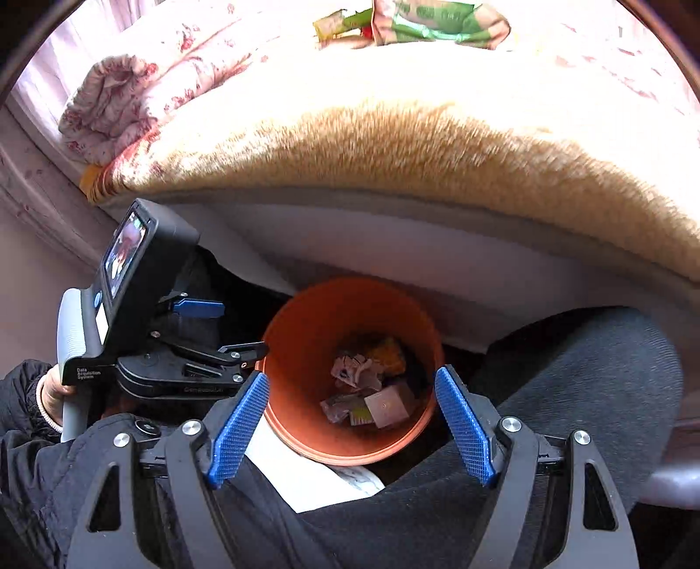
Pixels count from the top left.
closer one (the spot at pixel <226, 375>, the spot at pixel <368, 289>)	The spot at pixel <226, 375>
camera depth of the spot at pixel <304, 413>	38.1 centimeters
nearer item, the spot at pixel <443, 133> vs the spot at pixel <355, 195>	The spot at pixel <443, 133>
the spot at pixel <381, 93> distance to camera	10.9 centimeters
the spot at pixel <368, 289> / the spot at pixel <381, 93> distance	26.2 centimeters
